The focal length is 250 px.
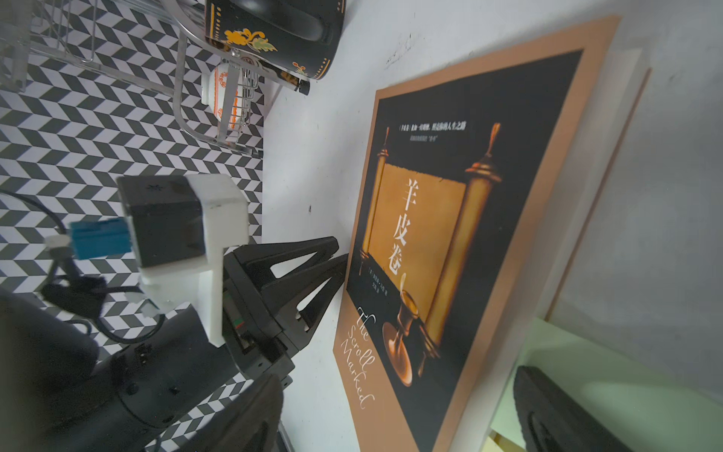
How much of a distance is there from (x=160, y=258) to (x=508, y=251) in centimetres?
14.9

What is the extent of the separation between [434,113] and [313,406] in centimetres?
31.6

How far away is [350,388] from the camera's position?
7.70 inches

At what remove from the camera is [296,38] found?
0.789 feet

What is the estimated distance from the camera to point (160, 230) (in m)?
0.111

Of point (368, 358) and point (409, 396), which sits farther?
point (368, 358)

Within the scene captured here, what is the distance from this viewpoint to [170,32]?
0.515 meters

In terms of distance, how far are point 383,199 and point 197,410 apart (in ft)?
0.416

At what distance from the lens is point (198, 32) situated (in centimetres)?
25.9

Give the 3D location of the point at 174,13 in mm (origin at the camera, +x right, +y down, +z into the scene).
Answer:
(-192, -197, 243)

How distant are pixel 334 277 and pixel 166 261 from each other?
11.8cm

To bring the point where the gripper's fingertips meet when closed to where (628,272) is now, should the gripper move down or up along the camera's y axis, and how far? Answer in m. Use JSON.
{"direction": "up", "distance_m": 0.039}

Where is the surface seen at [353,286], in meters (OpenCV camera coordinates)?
(-0.015, 0.038, 0.197)

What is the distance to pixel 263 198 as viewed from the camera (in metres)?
0.565

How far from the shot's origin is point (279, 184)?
45.2 cm

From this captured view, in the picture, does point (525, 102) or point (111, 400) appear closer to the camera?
point (525, 102)

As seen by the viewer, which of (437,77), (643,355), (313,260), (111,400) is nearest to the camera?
(643,355)

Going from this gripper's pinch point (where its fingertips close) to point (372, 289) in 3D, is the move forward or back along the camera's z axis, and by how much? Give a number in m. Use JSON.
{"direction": "forward", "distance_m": 0.075}

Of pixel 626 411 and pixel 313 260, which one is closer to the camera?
pixel 626 411

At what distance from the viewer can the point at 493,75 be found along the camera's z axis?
0.318 ft

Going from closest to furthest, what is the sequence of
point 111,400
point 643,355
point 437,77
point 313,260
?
1. point 643,355
2. point 437,77
3. point 111,400
4. point 313,260

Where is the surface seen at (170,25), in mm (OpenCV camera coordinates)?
(-414, -394, 514)

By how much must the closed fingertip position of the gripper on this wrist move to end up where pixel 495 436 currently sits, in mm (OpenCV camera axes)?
(51, 30, 12)

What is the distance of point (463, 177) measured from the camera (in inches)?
4.21

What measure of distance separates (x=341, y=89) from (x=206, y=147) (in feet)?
1.494

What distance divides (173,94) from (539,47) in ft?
2.119

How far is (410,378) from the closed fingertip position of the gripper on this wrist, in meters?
0.050
